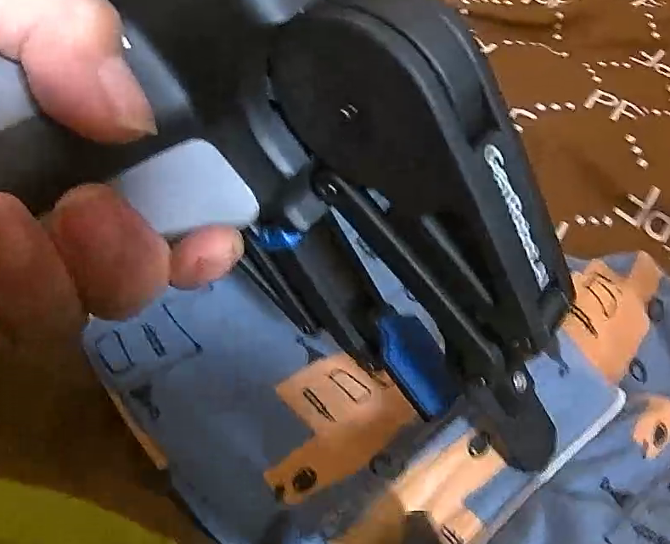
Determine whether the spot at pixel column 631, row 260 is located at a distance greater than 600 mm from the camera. No
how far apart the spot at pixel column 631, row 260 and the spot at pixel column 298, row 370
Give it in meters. Approx. 0.16 m
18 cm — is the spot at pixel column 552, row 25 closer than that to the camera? No
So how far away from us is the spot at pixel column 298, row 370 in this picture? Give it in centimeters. Approx. 22 cm
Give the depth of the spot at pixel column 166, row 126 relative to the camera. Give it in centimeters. Approx. 12 cm
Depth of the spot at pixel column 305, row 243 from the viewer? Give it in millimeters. Approx. 169 mm
